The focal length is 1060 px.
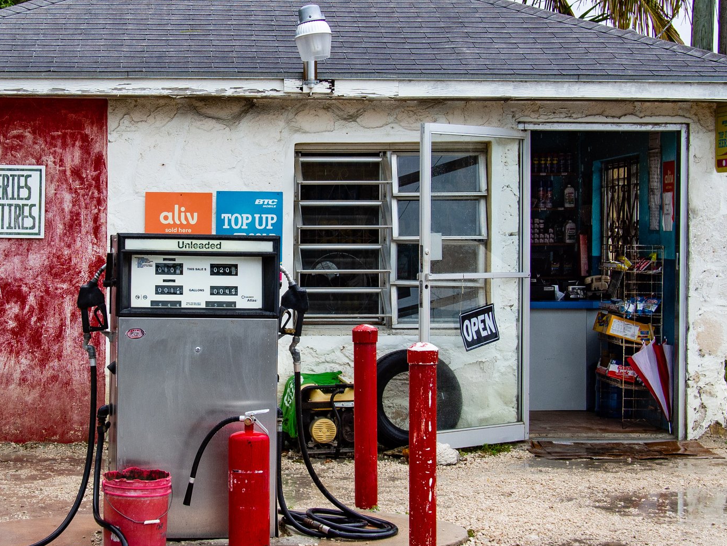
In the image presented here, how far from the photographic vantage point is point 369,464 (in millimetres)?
6430

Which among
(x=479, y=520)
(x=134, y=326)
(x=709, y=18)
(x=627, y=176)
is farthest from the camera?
(x=709, y=18)

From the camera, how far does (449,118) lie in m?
8.63

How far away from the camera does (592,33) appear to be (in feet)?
31.0

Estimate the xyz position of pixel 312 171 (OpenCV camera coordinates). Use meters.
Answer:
(-0.42, -0.83, 8.66)

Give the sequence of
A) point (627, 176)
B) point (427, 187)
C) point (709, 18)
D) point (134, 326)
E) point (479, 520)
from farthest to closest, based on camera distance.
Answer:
1. point (709, 18)
2. point (627, 176)
3. point (427, 187)
4. point (479, 520)
5. point (134, 326)

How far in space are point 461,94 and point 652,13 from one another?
684cm

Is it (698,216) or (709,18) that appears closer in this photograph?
(698,216)

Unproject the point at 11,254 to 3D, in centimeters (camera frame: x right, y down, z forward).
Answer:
(-280, -14, 824)

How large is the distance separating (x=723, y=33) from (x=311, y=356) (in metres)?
9.40

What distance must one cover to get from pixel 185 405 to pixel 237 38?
14.8 ft

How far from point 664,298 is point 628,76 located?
2.01m

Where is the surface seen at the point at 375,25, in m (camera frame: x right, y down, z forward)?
(0.11, -2.20, 9.47)

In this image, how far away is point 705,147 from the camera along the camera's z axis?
8923mm

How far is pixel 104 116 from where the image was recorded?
8290mm

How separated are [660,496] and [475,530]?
5.43 ft

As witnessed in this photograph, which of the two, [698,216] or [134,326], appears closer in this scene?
[134,326]

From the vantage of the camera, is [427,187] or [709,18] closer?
[427,187]

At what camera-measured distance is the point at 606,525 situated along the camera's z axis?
6.45 meters

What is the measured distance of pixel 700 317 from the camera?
8.89m

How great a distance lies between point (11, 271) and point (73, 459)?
5.20ft

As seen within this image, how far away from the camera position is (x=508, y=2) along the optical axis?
34.1 ft

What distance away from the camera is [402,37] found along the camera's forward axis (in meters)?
9.16
